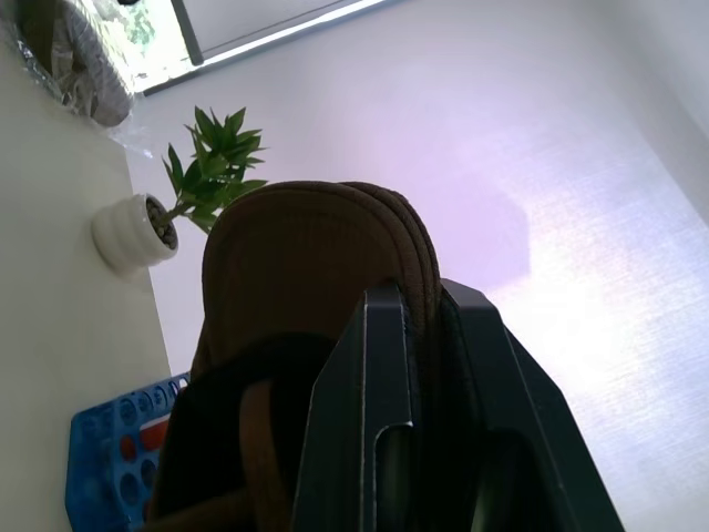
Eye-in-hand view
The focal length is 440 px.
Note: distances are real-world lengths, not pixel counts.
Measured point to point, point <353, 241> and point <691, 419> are 99.3 cm apart.
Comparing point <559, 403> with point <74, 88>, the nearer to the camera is point <559, 403>.
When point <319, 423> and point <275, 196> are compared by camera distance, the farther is point <275, 196>.
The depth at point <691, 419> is 80.5 cm.
